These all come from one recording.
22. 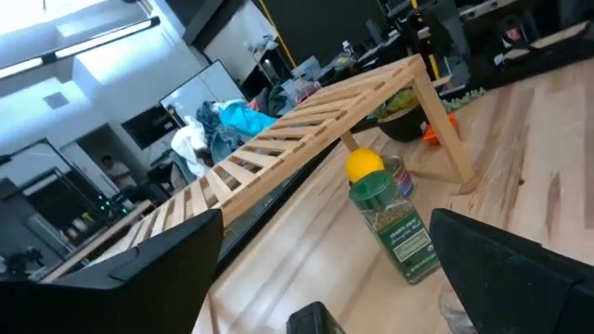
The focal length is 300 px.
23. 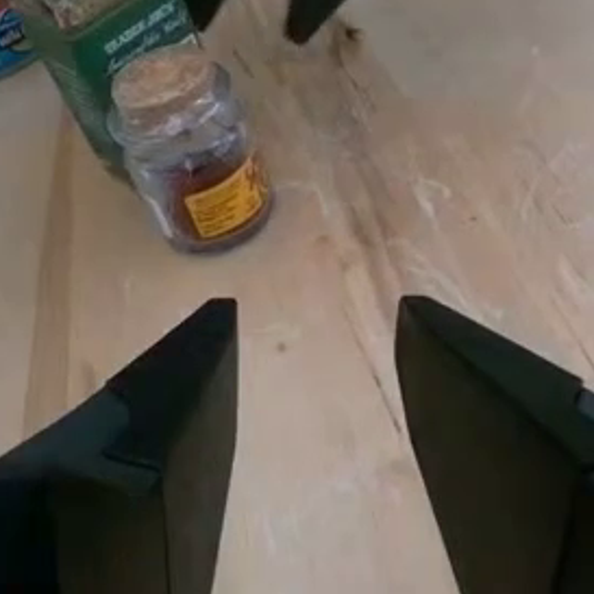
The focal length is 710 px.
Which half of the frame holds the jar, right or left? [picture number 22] Right
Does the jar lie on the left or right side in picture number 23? Left
